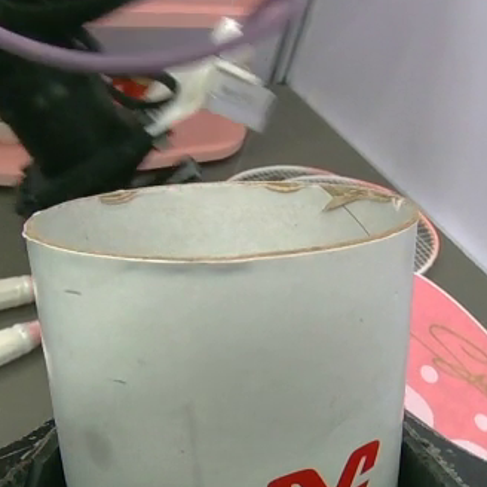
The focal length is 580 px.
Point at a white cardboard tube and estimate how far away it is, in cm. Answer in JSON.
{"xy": [226, 426], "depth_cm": 7.7}
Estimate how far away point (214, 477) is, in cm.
7.9
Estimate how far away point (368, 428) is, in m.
0.09
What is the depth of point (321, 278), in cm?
7.6
